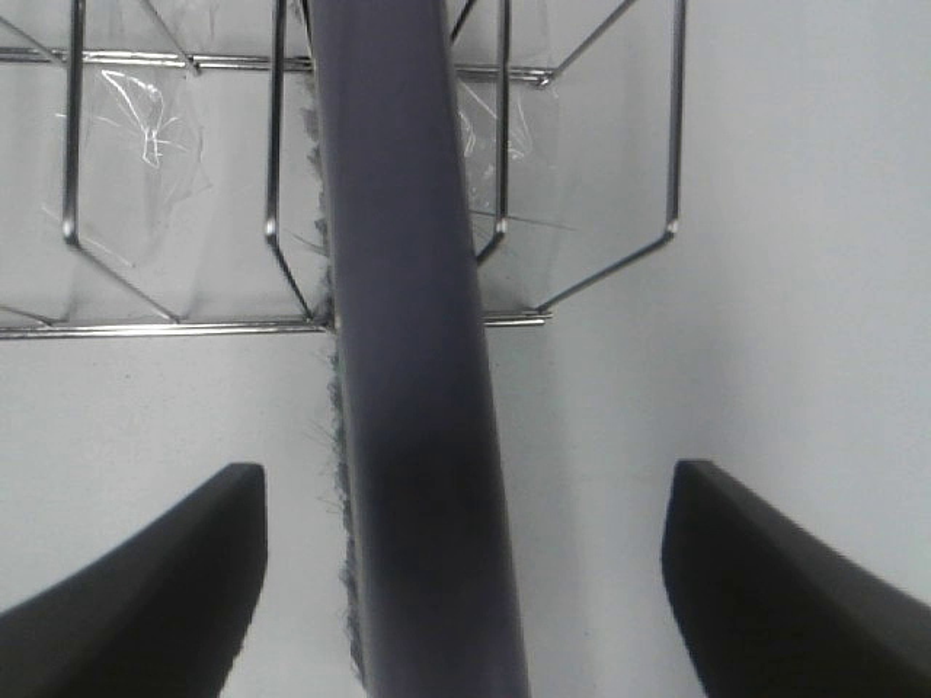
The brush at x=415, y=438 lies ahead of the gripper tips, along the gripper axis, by 2.0 cm.
